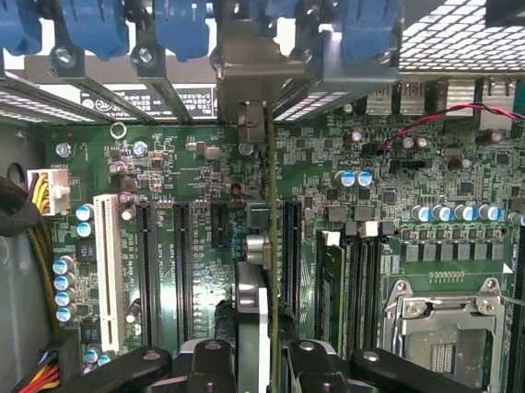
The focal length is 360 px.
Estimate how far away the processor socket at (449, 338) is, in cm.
22.7
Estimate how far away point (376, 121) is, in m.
0.200
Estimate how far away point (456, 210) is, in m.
0.210
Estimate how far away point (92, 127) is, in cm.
19.7
